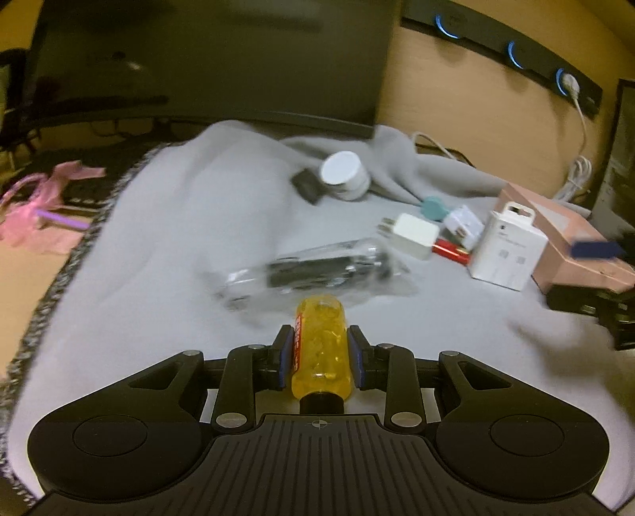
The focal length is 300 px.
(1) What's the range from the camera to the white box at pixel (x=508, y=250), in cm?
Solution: 25.2 centimetres
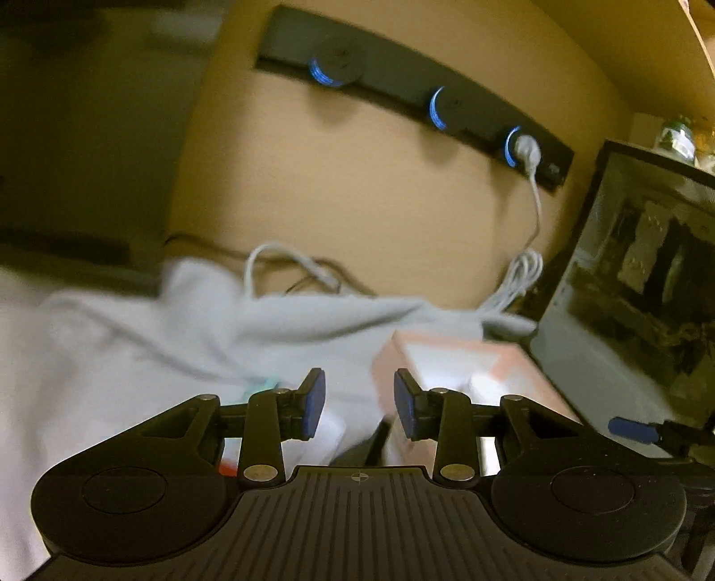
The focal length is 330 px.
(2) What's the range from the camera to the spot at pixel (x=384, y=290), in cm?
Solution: 49.5 centimetres
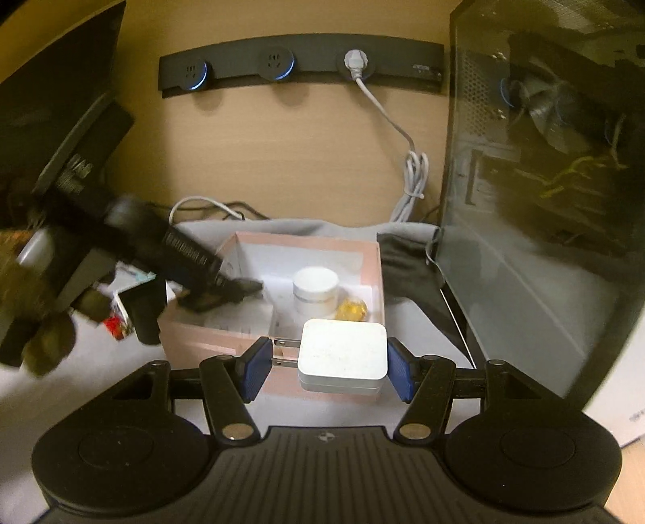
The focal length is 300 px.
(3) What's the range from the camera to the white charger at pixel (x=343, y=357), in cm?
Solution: 11.8 centimetres
